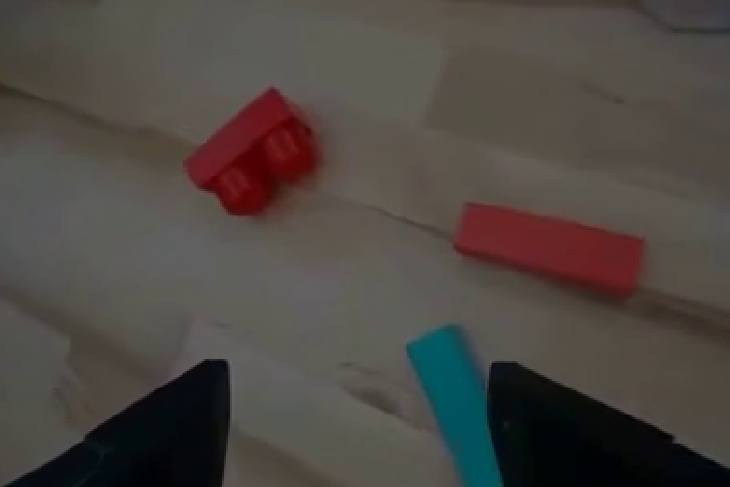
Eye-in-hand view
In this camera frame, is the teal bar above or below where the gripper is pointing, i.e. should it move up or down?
down

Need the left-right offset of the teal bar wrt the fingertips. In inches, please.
right by 2.2 inches

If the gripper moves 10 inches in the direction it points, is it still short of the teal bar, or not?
nope

